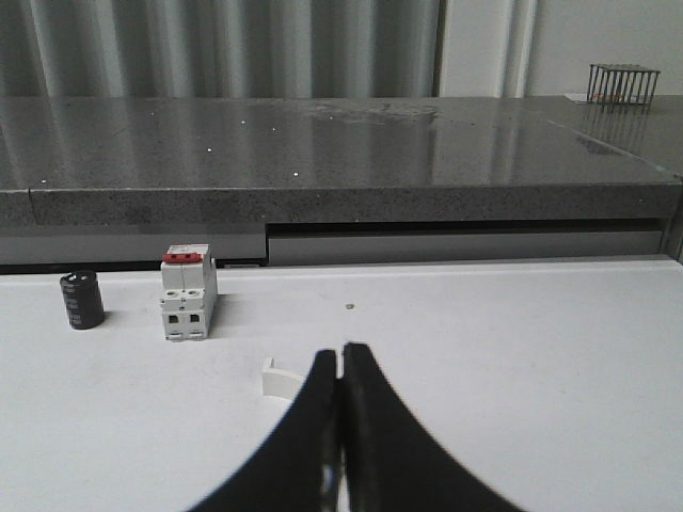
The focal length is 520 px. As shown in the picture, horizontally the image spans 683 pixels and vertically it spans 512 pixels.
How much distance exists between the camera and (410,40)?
106.8 cm

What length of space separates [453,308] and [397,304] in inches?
2.12

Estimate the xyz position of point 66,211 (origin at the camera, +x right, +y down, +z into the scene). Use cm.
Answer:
(-27.6, -3.2, 53.8)

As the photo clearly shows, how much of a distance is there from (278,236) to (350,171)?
11.2 cm

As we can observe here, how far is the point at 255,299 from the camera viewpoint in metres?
0.530

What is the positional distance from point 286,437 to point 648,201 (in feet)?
1.996

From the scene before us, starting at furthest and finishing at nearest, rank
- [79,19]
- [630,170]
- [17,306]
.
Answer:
[79,19], [630,170], [17,306]

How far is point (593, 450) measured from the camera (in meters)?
0.351

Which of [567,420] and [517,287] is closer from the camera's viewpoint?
[567,420]

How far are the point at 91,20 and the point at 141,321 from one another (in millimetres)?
760

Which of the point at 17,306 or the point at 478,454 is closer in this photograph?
the point at 478,454

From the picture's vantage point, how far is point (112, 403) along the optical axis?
39.0 centimetres

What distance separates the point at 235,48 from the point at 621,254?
77.1 cm

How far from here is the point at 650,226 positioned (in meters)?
0.614

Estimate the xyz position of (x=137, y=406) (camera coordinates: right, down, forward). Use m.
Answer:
(-0.147, 0.120, 0.388)

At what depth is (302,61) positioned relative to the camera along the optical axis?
1.039 meters

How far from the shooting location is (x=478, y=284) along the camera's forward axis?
560mm

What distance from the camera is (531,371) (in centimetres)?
42.7

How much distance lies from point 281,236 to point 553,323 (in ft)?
0.958

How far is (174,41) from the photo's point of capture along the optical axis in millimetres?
1015

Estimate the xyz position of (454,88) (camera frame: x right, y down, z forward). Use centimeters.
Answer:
(24.3, -32.7, 110.8)

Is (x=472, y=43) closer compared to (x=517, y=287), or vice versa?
(x=517, y=287)

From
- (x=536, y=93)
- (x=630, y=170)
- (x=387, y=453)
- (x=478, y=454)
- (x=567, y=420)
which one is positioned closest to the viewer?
(x=387, y=453)
